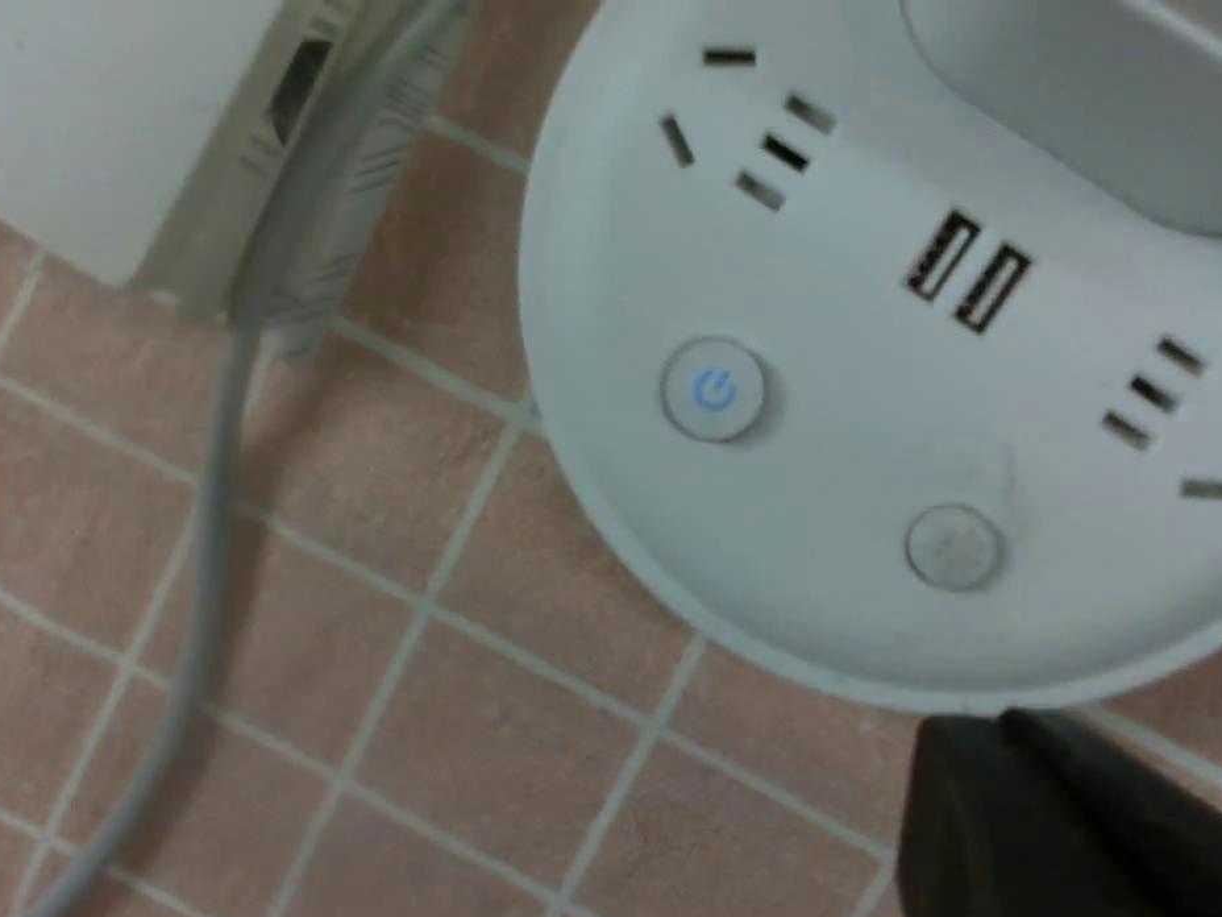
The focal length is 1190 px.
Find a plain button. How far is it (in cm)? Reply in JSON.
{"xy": [955, 547], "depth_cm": 17.8}
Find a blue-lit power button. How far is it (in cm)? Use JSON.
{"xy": [717, 391], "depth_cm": 17.9}
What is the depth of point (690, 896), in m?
0.224
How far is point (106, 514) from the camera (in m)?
0.230
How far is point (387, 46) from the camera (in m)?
0.203
